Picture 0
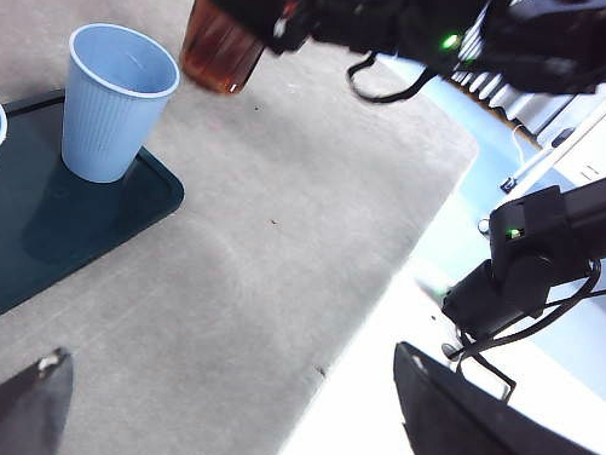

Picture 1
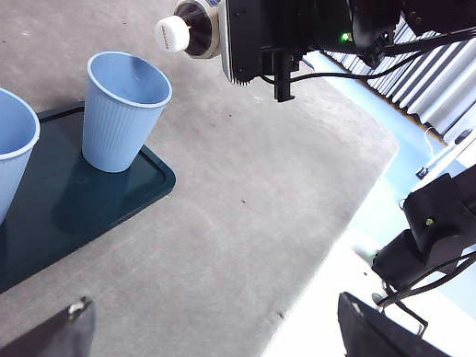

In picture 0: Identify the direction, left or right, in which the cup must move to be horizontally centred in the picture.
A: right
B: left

A

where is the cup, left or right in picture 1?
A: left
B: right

A

